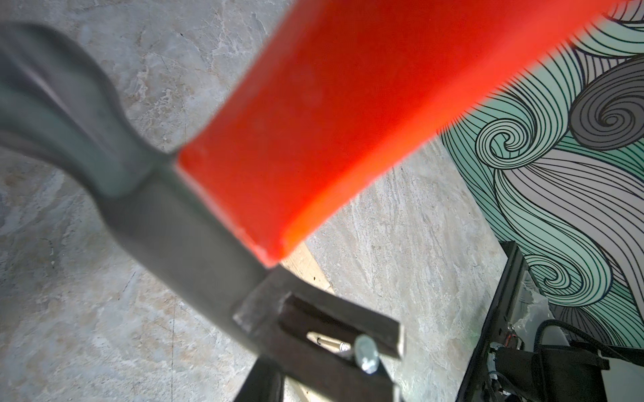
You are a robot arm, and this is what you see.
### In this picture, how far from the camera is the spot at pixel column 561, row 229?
20.0 inches

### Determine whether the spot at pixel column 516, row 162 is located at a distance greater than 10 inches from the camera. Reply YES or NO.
YES

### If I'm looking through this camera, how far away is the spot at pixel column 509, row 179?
20.9 inches

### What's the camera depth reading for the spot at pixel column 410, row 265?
14.5 inches

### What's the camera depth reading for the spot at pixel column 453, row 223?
18.1 inches

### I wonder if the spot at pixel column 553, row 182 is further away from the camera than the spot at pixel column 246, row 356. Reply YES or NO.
YES

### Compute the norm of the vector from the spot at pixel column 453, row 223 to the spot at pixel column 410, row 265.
6.6 inches

